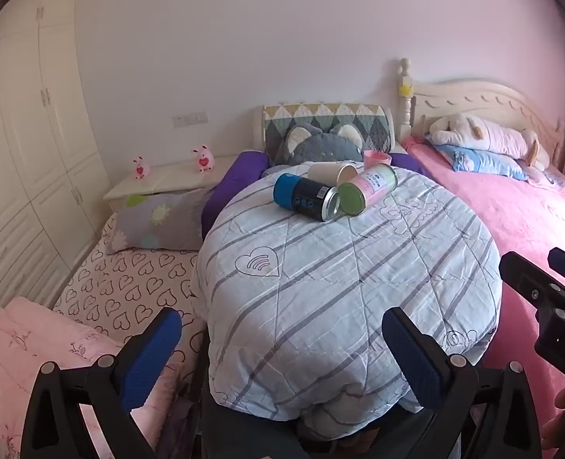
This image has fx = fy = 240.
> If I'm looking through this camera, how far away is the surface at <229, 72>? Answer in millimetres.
1197
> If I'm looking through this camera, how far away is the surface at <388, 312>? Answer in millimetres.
101
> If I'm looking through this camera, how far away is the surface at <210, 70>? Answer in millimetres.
1189
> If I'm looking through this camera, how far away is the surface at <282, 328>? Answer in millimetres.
269
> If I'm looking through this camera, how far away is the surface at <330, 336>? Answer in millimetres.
251
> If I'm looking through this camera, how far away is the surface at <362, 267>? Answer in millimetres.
331
